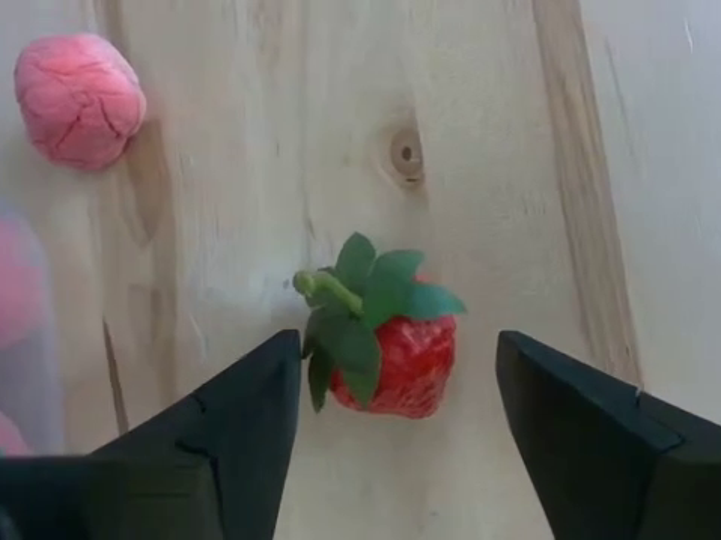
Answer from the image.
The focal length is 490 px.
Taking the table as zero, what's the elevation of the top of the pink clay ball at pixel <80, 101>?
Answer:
approximately 0.9 inches
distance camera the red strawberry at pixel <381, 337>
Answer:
approximately 3.7 inches
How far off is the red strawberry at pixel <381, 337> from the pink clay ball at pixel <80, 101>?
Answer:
approximately 3.3 inches
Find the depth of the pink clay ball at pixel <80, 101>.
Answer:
approximately 4.2 inches
